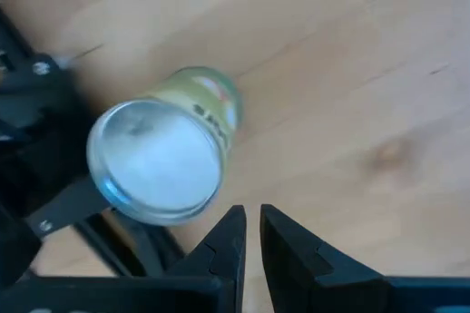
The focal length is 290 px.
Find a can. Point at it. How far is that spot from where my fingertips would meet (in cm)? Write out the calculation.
Where the fingertips would meet: at (248, 217), depth ≈ 11.0 cm
Can: at (161, 137), depth ≈ 14.1 cm
Forward = object depth - fingertip depth = 14.1 - 11.0 = 3.1 cm
Right of the fingertips ≈ -3.9 cm
Down from the fingertips ≈ -3.3 cm
Straight-line distance = sqrt(forward^2 + right^2 + down^2) = sqrt(3.1^2 + (-3.9)^2 + (-3.3)^2) = 6.0 cm
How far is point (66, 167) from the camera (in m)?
0.22
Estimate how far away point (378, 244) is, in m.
0.27
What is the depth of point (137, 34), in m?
0.22
